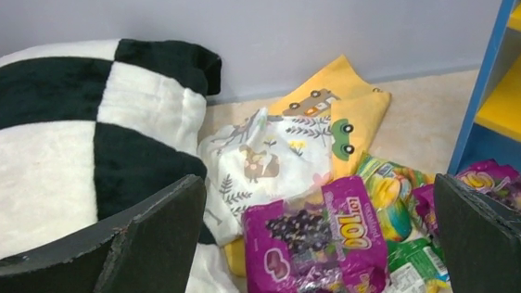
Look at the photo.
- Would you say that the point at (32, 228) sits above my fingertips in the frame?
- no
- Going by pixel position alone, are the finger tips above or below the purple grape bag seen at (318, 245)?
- above
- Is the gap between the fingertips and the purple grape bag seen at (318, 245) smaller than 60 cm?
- yes
